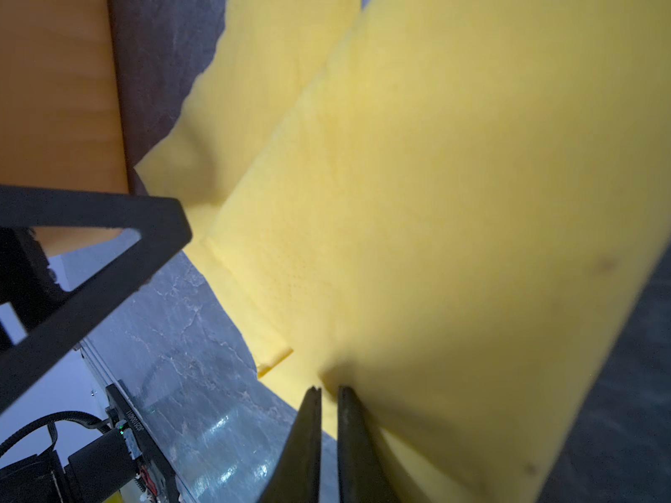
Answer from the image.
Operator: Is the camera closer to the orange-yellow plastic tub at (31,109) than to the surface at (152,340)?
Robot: Yes
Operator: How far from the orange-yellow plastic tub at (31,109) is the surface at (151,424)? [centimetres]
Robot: Looks like 31.0 centimetres.
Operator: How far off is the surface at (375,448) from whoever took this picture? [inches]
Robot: Roughly 2.8 inches from the viewpoint.
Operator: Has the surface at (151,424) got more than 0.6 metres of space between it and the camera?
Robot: No
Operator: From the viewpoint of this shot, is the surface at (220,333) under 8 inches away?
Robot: Yes
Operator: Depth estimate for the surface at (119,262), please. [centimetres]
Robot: Around 8.5 centimetres.
